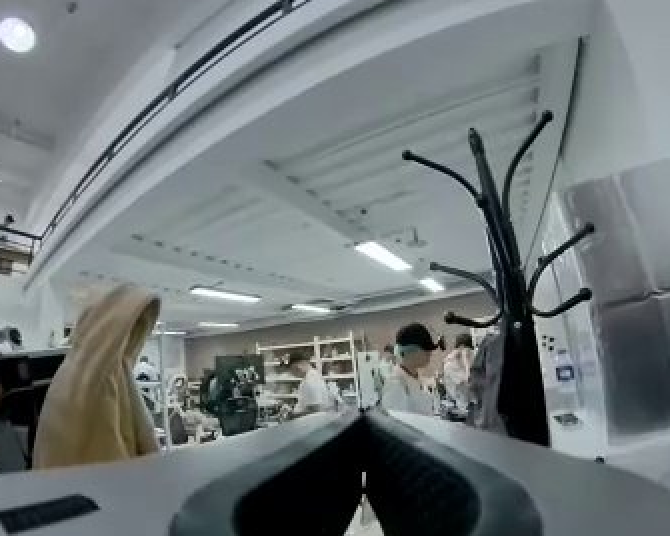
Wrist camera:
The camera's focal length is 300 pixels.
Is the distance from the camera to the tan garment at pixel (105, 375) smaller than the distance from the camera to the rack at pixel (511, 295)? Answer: Yes
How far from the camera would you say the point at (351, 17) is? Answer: 104.7 cm
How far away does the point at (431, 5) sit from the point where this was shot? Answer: 89.3 cm
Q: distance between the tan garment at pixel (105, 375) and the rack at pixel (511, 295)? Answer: 55.6 cm
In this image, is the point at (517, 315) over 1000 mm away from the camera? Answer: No
